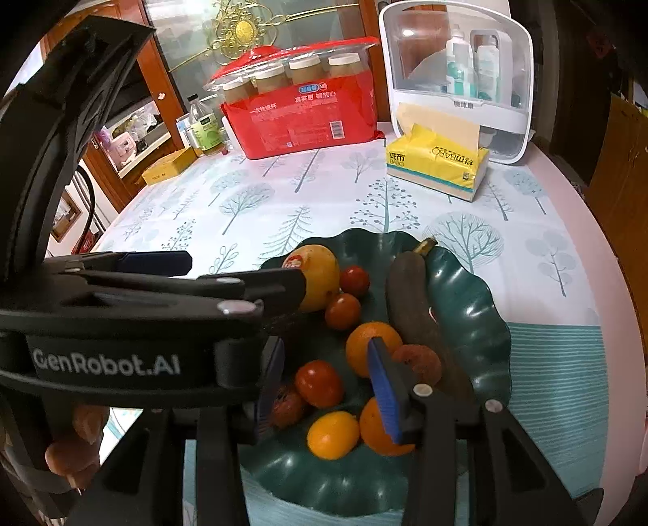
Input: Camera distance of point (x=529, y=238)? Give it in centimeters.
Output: approximately 22.3 centimeters
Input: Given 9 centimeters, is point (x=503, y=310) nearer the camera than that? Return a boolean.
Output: false
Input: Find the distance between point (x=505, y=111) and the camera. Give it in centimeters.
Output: approximately 23.8 centimeters
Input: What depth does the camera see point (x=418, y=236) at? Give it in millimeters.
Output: approximately 258 millimeters
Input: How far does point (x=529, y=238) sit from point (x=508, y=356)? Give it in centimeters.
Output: approximately 17.8 centimeters
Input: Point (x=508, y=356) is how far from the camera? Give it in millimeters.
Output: approximately 138 millimeters
